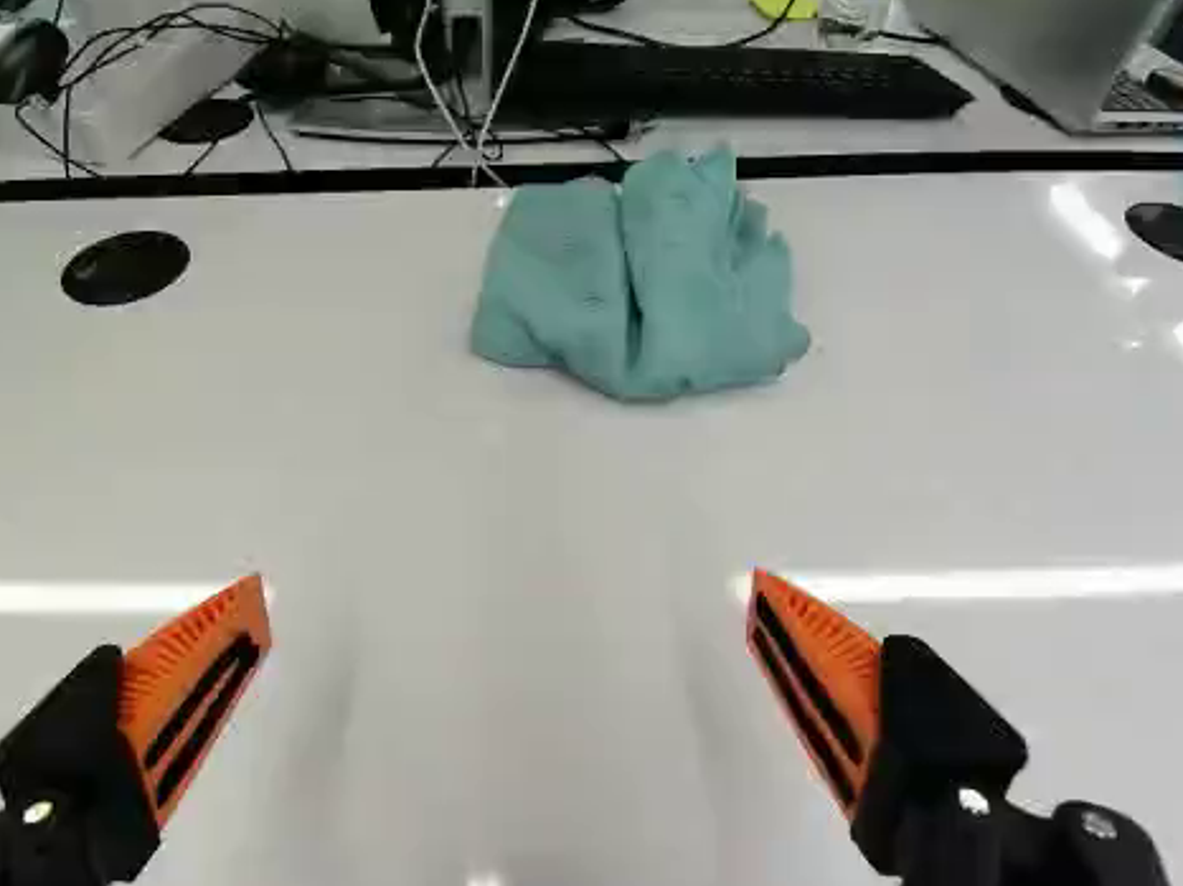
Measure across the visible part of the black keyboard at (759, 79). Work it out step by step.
Actual span ~ 41.1 cm
Endpoints: (514, 79), (948, 79)
Apparent span = 948 - 514 = 434 px
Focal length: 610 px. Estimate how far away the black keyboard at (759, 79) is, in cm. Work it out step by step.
Depth = focal length * actual span / apparent span = 610 * 41.1 / 434 = 57.8 cm
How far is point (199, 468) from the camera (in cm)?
33.4
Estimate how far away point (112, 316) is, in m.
0.413
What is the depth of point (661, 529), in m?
0.311
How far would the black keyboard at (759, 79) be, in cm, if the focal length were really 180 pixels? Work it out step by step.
Depth = focal length * actual span / apparent span = 180 * 41.1 / 434 = 17.0 cm
